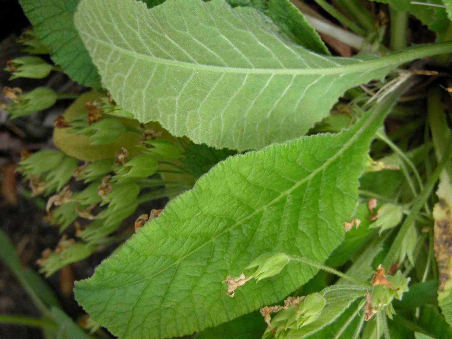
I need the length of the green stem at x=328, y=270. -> 2.7 centimeters
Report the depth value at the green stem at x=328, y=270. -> 21.6 centimeters
